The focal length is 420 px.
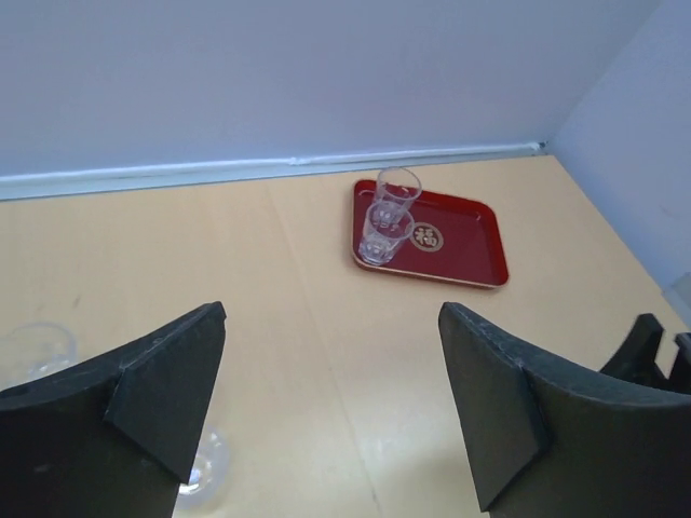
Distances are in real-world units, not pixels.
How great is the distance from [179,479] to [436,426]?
16.41 inches

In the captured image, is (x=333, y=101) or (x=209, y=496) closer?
(x=209, y=496)

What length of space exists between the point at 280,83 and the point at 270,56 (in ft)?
0.133

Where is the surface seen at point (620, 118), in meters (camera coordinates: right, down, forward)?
(0.487, -0.263, 0.748)

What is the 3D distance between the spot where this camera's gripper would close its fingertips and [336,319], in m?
0.381

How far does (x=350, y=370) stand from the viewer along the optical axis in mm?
495

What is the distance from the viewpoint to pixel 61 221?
0.510m

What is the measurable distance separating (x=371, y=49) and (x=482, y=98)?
9.71 inches

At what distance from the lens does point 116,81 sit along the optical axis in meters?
0.477

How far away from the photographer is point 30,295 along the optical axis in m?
0.452

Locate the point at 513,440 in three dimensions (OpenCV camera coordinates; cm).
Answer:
(3.5, 3.7, 8.8)

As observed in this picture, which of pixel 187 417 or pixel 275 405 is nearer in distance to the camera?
pixel 187 417

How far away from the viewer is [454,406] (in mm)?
501

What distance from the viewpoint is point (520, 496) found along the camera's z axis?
0.086m

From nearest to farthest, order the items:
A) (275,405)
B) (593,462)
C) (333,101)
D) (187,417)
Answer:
1. (593,462)
2. (187,417)
3. (275,405)
4. (333,101)

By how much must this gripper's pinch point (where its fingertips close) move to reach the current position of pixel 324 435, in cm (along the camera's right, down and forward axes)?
(-2.0, 16.4, 29.7)

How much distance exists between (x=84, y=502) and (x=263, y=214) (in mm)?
536

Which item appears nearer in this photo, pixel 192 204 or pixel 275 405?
pixel 275 405

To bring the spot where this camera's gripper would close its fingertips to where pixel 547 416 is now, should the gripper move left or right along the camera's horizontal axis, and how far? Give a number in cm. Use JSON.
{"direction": "right", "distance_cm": 4.0}

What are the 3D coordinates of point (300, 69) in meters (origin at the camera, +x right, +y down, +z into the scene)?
(-0.062, -0.254, 0.545)

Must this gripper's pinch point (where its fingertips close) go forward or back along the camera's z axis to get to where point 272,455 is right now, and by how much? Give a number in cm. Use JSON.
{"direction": "forward", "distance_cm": 27.4}

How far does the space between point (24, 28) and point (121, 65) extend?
0.085 metres

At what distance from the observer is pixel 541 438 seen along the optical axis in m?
0.076

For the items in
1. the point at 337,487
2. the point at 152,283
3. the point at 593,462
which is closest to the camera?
the point at 593,462

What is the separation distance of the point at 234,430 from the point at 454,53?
1.888ft

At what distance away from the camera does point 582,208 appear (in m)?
0.785

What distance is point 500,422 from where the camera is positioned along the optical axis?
9.6 cm
